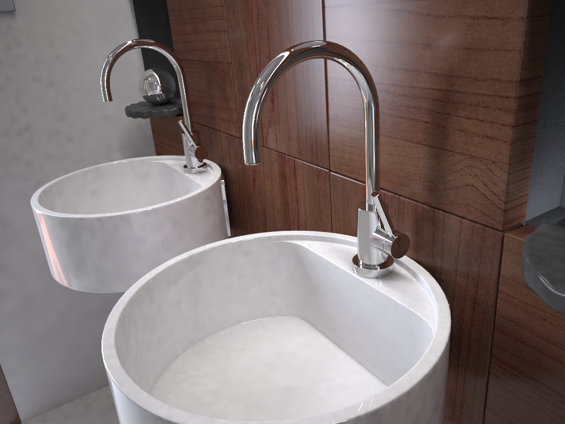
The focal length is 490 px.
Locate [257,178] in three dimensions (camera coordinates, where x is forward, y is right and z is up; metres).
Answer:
(1.03, -0.05, 0.07)

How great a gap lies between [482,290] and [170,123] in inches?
41.2

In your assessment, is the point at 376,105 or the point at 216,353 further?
the point at 216,353

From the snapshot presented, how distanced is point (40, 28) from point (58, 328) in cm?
92

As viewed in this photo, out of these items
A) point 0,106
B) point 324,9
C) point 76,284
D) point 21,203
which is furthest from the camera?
point 21,203

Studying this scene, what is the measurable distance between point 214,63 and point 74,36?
1.90 ft

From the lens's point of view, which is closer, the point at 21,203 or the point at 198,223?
the point at 198,223

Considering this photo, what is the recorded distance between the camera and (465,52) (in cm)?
52

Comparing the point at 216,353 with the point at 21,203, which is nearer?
the point at 216,353

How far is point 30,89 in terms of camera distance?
136 centimetres

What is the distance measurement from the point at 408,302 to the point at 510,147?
0.22m

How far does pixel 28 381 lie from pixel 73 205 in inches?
29.8

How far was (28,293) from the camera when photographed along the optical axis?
1.52 meters

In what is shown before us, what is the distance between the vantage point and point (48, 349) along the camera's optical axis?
1.60 meters

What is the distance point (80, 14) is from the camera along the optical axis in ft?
4.52

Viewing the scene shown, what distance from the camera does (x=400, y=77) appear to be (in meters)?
0.61

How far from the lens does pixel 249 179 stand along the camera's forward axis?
3.47ft

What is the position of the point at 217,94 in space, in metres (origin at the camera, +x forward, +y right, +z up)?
(1.08, -0.14, 0.26)

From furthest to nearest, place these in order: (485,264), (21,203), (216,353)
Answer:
(21,203) → (216,353) → (485,264)

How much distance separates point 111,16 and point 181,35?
0.39m

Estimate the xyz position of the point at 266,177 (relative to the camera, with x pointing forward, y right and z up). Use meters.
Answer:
(0.99, -0.03, 0.07)

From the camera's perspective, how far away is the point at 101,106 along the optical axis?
58.1 inches

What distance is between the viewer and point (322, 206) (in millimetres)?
842
